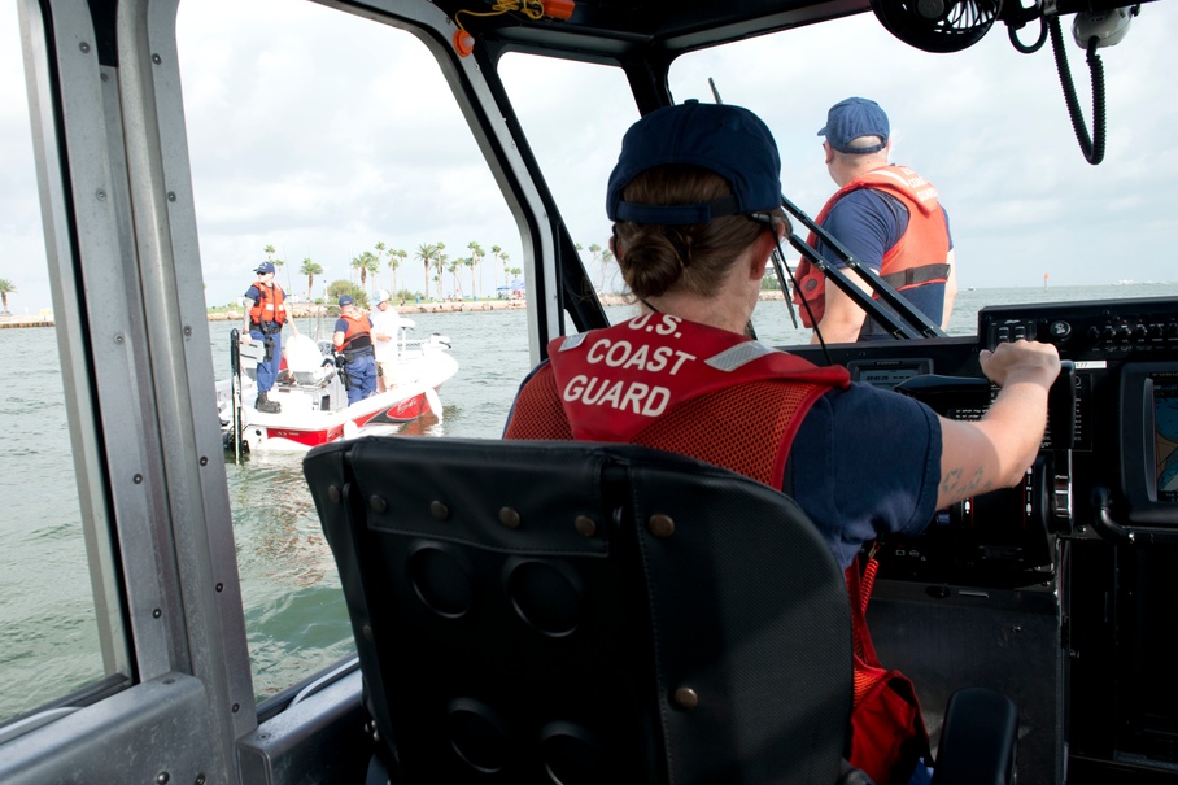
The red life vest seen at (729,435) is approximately 0.40 metres in width.
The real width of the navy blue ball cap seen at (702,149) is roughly 0.16 metres.
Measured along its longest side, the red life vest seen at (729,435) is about 0.63 metres.
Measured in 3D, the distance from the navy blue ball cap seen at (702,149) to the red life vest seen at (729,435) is 0.39 metres.
